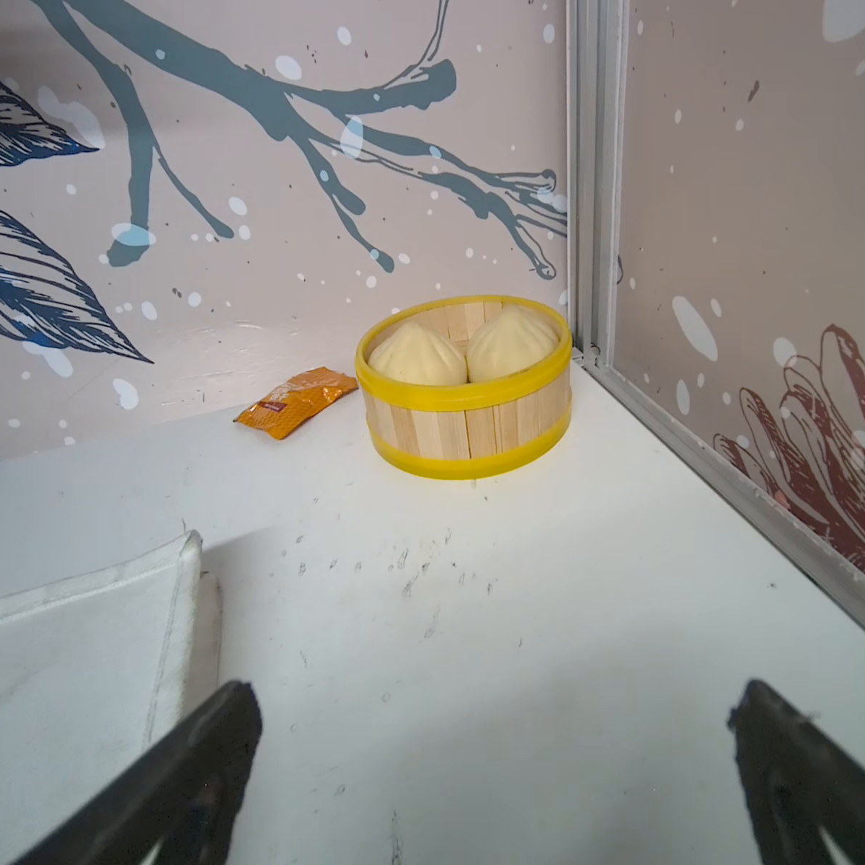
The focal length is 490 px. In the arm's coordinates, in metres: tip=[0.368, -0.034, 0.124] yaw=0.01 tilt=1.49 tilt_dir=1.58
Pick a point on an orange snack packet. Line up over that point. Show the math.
Orange snack packet: at (311, 391)
Spot straight below the gripper: below the picture
Offset right in the picture ≈ -0.166 m
Offset up in the picture ≈ 0.332 m
Picture right, in the arm's axes = (cos(yaw), sin(yaw)) = (cos(0.01), sin(0.01)) = (1.000, 0.010)
Picture up, in the arm's axes = (-sin(yaw), cos(yaw)) = (-0.010, 1.000)
Move = offset right * picture right + offset up * picture up = -0.166 * (1.000, 0.010) + 0.332 * (-0.010, 1.000) = (-0.169, 0.330) m
Goal = tip + move = (0.368, -0.034) + (-0.169, 0.330) = (0.199, 0.296) m
Distance to move = sqrt((-0.169)^2 + 0.330^2) = 0.371 m
Lined up already (within 0.02 m)? 0.371 >= 0.02, so no
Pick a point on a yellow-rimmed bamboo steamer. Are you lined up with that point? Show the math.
Yellow-rimmed bamboo steamer: at (460, 430)
Spot straight below the gripper: below the picture
Offset right in the picture ≈ -0.024 m
Offset up in the picture ≈ 0.219 m
Picture right, in the arm's axes = (cos(yaw), sin(yaw)) = (cos(0.01), sin(0.01)) = (1.000, 0.010)
Picture up, in the arm's axes = (-sin(yaw), cos(yaw)) = (-0.010, 1.000)
Move = offset right * picture right + offset up * picture up = -0.024 * (1.000, 0.010) + 0.219 * (-0.010, 1.000) = (-0.026, 0.219) m
Goal = tip + move = (0.368, -0.034) + (-0.026, 0.219) = (0.342, 0.185) m
Distance to move = sqrt((-0.026)^2 + 0.219^2) = 0.221 m
Lined up (within 0.02 m)? 0.221 >= 0.02, so no
